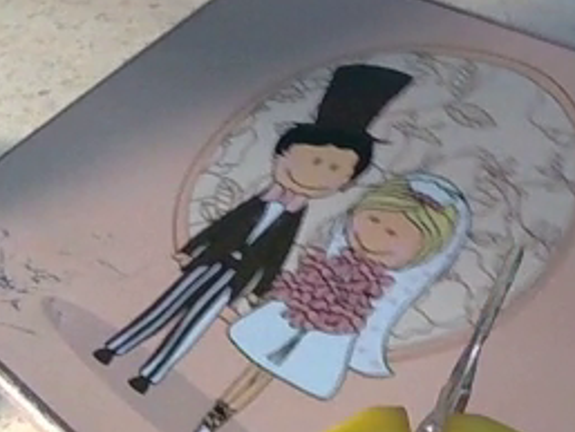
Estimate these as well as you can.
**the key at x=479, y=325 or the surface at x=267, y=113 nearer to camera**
Should be the key at x=479, y=325.

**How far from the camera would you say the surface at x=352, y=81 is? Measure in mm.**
Looks like 276 mm.

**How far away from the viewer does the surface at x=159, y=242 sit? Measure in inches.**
Close to 10.0 in.

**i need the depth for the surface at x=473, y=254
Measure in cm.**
22.0 cm from the camera.

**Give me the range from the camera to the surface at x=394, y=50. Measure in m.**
The depth is 0.280 m.

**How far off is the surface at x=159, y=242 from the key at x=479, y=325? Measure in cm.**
They're about 9.6 cm apart.

